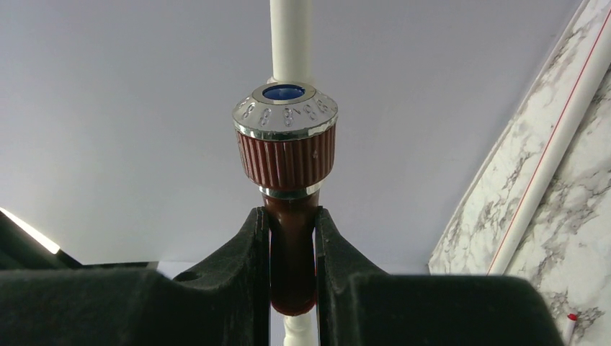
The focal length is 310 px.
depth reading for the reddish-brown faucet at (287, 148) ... 102 mm
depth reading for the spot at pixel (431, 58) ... 505 mm
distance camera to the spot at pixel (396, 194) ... 779 mm
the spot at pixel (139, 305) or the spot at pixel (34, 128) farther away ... the spot at pixel (34, 128)
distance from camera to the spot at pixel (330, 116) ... 106 mm
